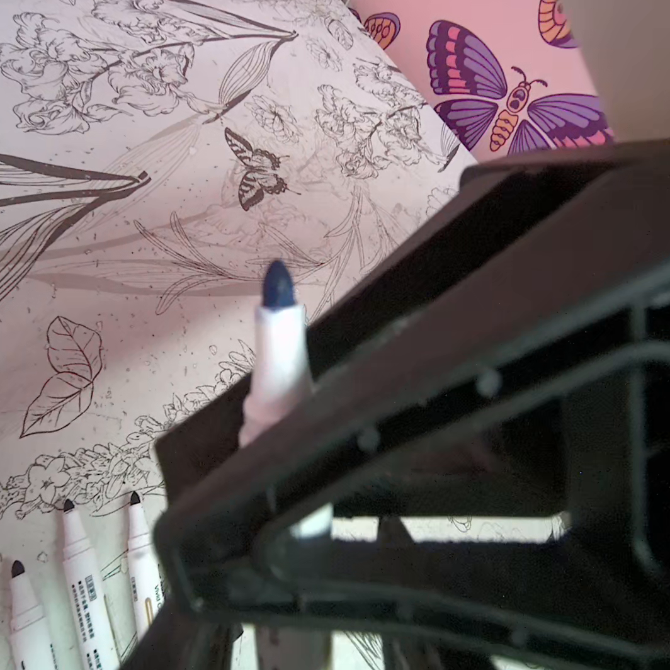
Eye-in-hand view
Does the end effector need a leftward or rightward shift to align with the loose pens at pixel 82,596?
left
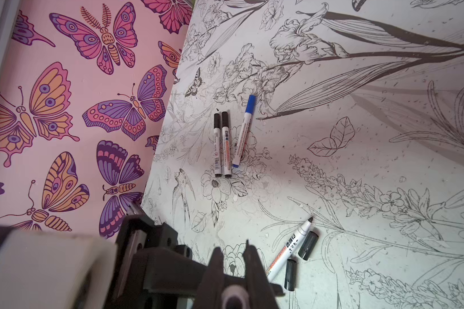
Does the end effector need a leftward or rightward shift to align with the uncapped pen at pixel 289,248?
right
